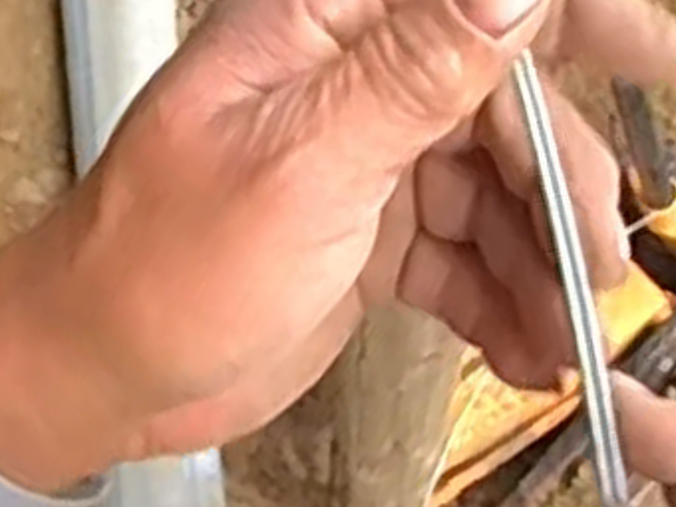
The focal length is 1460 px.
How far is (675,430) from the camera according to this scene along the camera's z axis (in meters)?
0.285

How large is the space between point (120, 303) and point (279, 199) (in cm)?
3.6

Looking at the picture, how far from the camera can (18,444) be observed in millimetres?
296

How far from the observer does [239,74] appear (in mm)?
282

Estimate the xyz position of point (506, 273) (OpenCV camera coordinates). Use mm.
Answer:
(36, 4, 312)

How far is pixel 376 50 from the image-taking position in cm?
27.7

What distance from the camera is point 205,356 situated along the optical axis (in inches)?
11.06

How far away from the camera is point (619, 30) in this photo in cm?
29.3

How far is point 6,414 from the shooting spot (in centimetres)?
29.1

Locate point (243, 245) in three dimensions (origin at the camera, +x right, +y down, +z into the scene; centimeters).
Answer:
(-1.7, -0.2, 27.2)

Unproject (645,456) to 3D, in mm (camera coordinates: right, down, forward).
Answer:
(60, 40, 286)

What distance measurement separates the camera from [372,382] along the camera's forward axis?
0.682 metres

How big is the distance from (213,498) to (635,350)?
0.490 meters

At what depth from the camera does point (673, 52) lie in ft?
0.959
